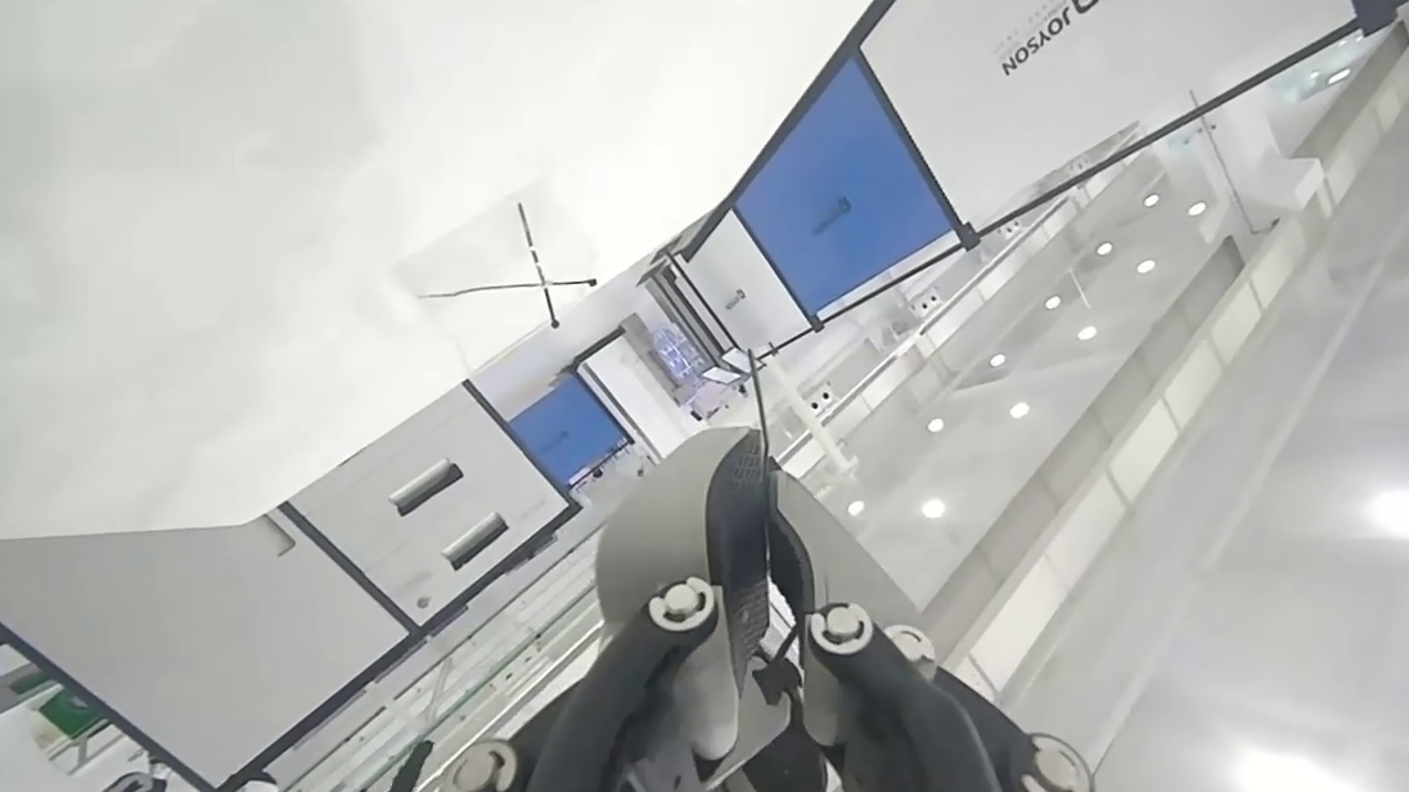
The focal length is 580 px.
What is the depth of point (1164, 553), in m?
3.982
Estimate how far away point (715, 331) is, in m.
3.893
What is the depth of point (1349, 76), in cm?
466.3
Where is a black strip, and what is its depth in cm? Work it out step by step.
Location: (963, 230)
Opposite edges: (857, 63), (974, 248)
Size in pixels = √((974 − 857)² + (248 − 63)²) = 219 px
True size ≈ 86.4 cm
Distance = focal length × true size / size in pixels = 580 × 86.4 / 219 = 228.8 cm
